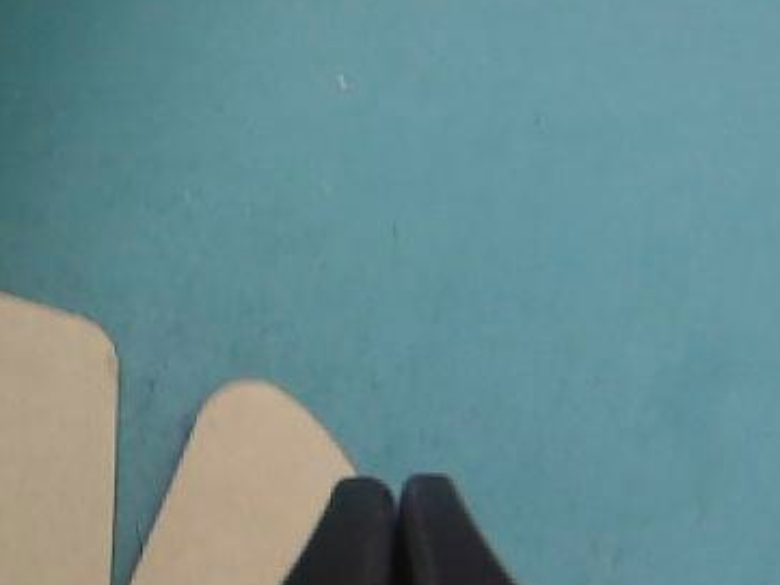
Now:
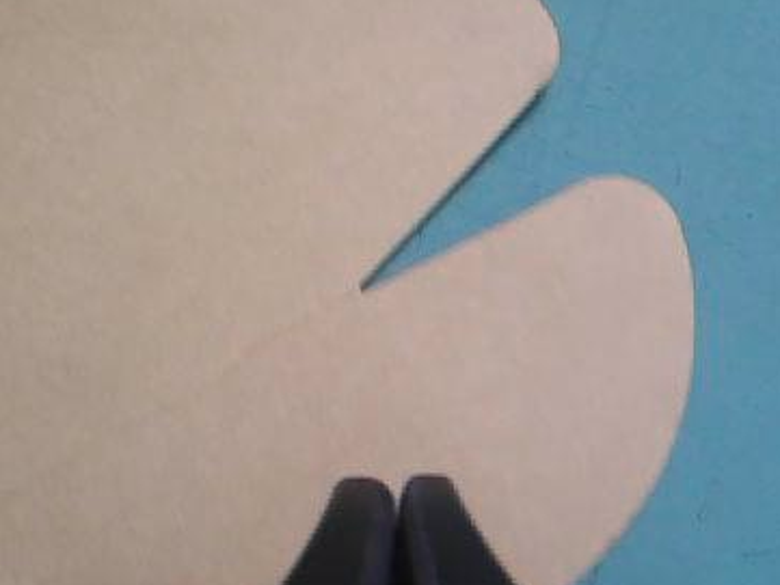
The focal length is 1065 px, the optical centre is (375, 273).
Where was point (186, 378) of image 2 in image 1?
out of view
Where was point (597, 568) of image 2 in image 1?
out of view
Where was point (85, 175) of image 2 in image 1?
out of view
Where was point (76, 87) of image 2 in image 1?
out of view
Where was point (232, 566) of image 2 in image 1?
out of view
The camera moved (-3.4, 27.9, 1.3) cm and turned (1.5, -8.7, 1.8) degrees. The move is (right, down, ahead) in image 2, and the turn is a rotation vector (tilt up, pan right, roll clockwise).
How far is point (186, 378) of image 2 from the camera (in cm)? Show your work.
Same point in image 1: out of view, so can't triangulate
Depth ~ 30.1 cm
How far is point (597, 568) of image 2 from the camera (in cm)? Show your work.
Same point in image 1: out of view, so can't triangulate
Depth ~ 29.7 cm
